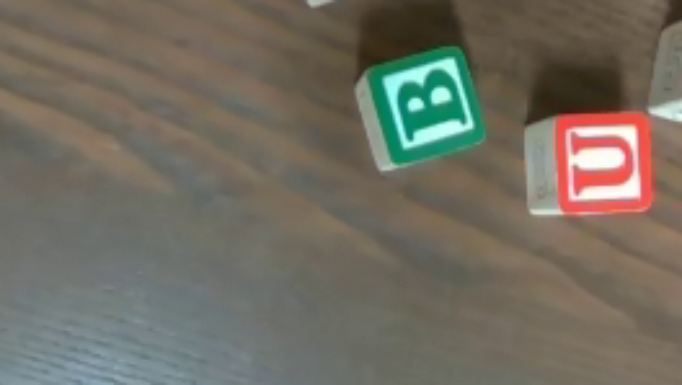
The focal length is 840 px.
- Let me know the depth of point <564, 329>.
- 281 mm
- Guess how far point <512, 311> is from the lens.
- 280 mm
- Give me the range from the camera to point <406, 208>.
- 277 mm
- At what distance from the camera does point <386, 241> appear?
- 276 mm
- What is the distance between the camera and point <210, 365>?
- 270 mm
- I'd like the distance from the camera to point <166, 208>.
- 270 mm
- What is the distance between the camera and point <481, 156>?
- 280 mm
